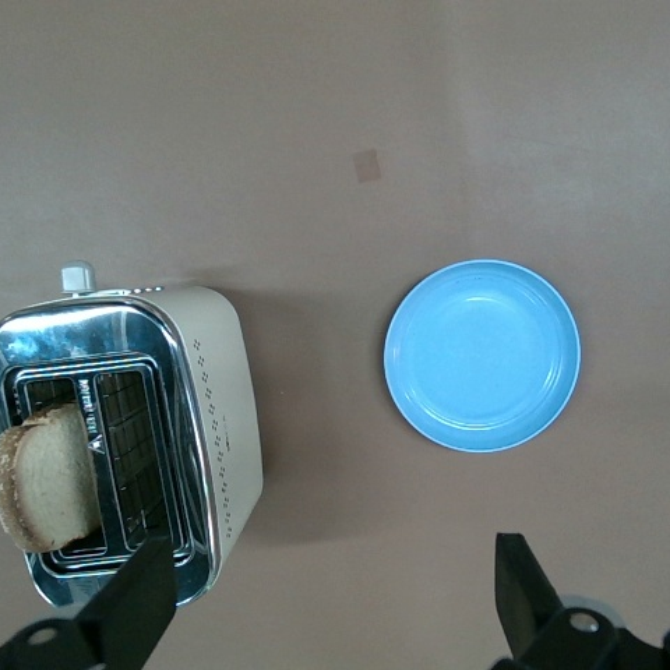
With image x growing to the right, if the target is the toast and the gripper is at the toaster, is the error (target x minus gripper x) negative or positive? negative
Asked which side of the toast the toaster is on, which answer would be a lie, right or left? left
